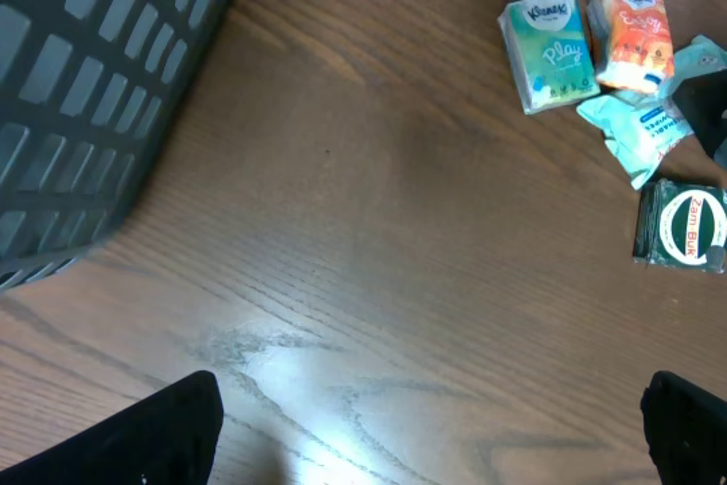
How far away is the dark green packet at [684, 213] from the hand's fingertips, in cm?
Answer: ~30.2 centimetres
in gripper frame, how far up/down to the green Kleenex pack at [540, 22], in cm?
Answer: up: 7.7 centimetres
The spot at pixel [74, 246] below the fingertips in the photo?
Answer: no
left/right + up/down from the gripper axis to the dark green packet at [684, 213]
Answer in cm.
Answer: right: 19.0 centimetres; down: 5.0 centimetres
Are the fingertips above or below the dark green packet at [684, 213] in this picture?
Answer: below
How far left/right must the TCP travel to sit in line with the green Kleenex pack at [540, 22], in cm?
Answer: right: 7.7 centimetres
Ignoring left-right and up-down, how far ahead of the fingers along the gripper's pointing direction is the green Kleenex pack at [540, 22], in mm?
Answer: ~265 millimetres
